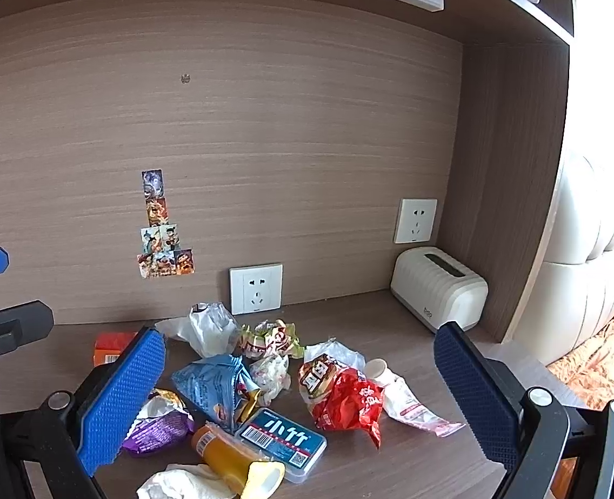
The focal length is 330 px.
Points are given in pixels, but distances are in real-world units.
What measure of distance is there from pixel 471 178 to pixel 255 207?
38.4 centimetres

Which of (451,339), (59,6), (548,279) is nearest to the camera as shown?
(451,339)

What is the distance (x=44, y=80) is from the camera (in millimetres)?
292

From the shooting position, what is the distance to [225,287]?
52.1cm

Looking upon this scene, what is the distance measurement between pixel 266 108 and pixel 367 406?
395 mm

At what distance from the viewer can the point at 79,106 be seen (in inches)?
13.02

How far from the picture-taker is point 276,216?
1.647 ft

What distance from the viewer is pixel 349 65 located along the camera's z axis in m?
0.439

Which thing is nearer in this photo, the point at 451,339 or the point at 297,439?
the point at 451,339

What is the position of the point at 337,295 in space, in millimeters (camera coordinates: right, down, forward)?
(57, 86, 611)

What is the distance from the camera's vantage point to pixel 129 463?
0.264m

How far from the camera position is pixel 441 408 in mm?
377

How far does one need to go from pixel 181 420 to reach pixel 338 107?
0.457 meters

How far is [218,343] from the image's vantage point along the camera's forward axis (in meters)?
0.428

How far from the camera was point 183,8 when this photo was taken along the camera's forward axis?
0.326 m

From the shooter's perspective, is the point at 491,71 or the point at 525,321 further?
the point at 525,321

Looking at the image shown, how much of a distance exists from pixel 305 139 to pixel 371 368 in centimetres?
32.9

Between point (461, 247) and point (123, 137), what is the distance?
1.944ft

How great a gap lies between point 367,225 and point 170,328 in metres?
0.361

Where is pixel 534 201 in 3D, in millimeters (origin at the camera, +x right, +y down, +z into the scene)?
(350, -69, 420)

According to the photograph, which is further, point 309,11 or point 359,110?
point 359,110

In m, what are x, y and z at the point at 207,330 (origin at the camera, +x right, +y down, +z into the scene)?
(-0.135, 0.111, 0.430)

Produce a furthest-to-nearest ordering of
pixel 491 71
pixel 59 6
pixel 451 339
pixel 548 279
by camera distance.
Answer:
1. pixel 548 279
2. pixel 491 71
3. pixel 59 6
4. pixel 451 339
